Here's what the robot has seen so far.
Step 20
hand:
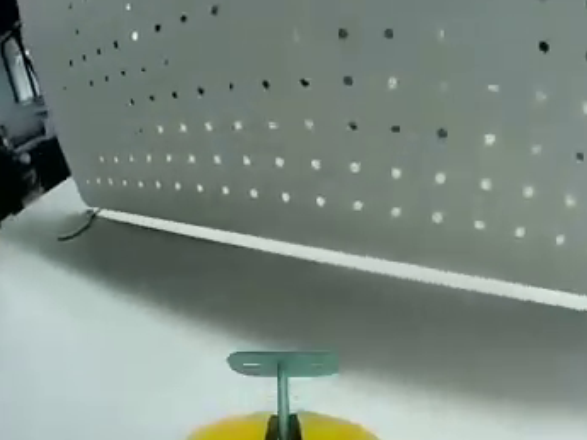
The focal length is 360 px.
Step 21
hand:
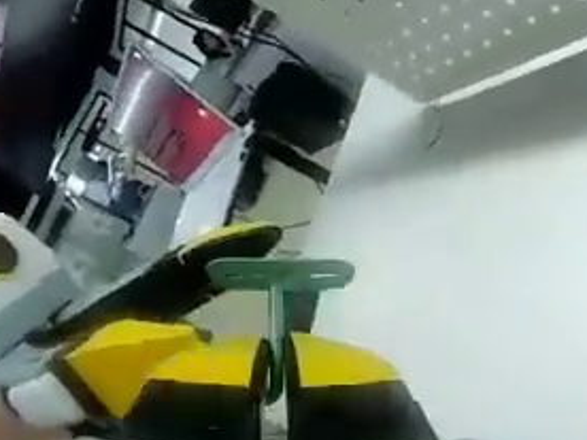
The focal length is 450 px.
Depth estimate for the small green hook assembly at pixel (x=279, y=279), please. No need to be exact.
~6 inches.
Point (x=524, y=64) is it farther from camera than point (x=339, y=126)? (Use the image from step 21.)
No.
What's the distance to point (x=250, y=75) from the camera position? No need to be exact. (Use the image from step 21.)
~112 inches.
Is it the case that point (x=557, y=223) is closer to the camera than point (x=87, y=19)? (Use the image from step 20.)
Yes.
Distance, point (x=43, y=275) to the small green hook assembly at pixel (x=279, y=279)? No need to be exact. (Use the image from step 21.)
~6 inches.
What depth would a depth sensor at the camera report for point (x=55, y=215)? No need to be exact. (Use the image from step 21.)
~216 inches.
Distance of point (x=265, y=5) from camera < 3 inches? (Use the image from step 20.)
No.
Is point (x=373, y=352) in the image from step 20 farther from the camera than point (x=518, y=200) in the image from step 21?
No.
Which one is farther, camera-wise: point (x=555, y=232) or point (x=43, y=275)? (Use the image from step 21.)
Point (x=555, y=232).
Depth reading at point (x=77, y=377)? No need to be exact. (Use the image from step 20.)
~8 inches.
